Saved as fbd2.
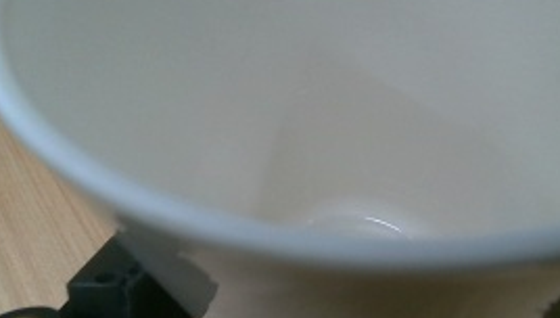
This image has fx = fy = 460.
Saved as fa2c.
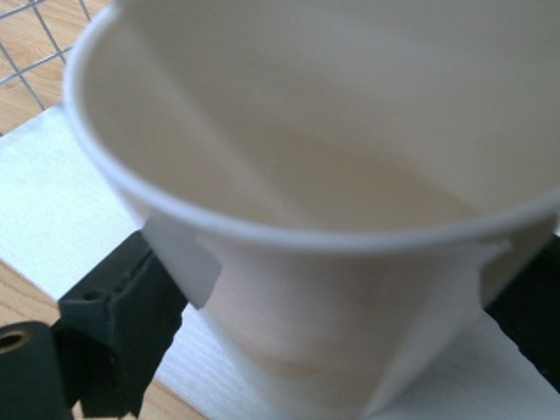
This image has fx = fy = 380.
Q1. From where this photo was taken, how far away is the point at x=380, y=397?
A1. That's 10.1 centimetres.

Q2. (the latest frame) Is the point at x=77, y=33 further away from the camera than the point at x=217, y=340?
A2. yep

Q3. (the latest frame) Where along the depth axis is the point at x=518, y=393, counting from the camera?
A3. Estimated at 11.6 centimetres.

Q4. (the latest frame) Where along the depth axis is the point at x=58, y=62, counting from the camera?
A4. It's 27.8 centimetres away.

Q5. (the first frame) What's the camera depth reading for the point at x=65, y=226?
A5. It's 15.2 centimetres away.

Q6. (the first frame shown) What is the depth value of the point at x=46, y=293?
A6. The camera is 13.9 centimetres from the point at x=46, y=293.

